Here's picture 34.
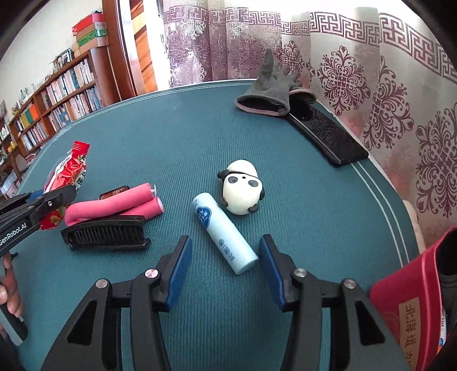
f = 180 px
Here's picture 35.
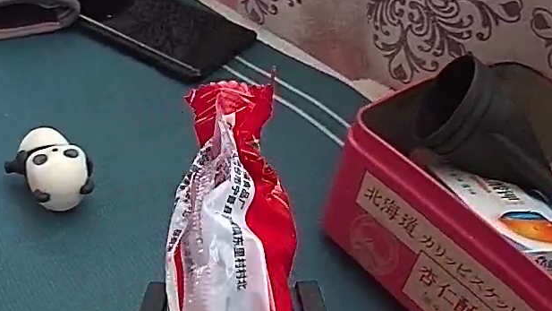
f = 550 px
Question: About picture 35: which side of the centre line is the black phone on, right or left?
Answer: left

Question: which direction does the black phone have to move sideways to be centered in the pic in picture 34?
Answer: left

